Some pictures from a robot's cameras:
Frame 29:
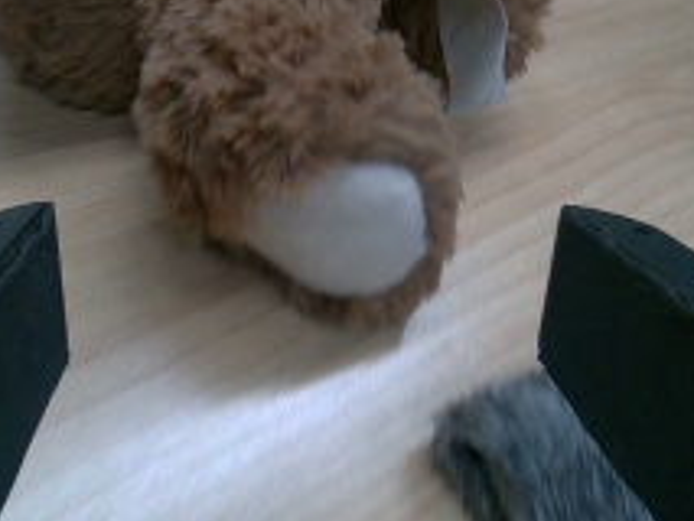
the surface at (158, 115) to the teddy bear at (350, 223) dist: 5.0 cm
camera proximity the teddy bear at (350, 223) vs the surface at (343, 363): The teddy bear at (350, 223)
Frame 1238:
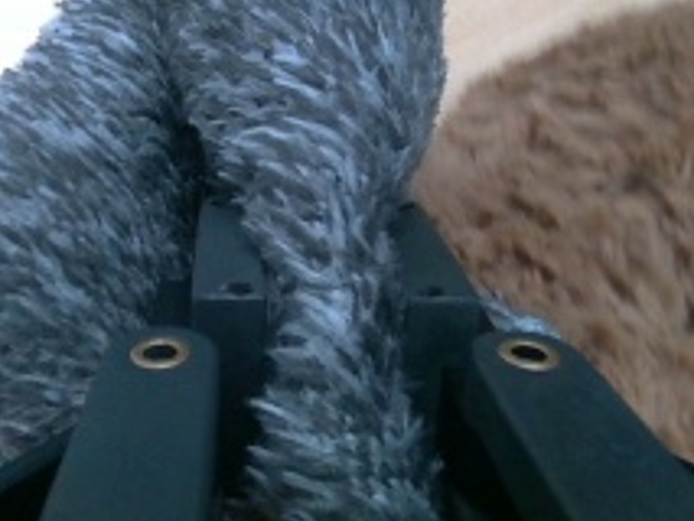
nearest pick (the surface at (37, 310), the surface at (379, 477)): The surface at (379, 477)
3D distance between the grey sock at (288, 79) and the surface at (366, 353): 3.9 cm
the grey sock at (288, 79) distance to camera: 9.8 cm
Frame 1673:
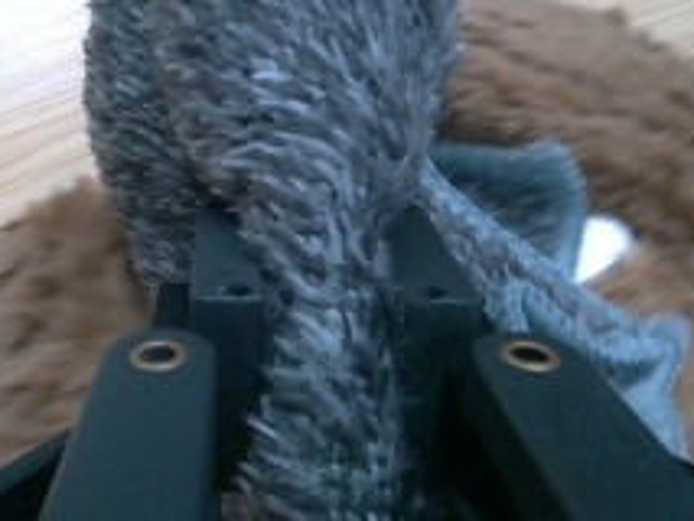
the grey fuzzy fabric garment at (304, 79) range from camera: 9.7 cm
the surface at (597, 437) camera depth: 6.7 cm
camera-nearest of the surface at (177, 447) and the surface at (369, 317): The surface at (177, 447)
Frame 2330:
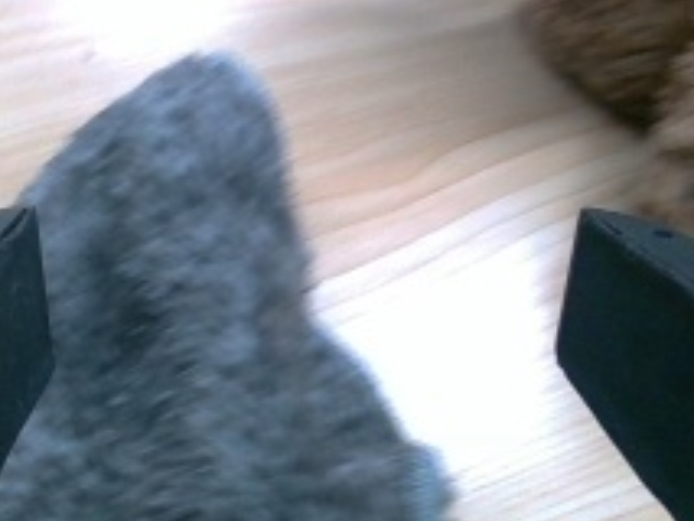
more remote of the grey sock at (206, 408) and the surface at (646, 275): The grey sock at (206, 408)
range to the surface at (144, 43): 23.8 cm
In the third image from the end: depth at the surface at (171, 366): 7.4 cm
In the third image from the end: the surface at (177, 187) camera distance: 12.6 cm
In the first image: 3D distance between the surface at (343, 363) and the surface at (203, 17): 9.4 cm
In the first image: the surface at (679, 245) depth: 9.7 cm
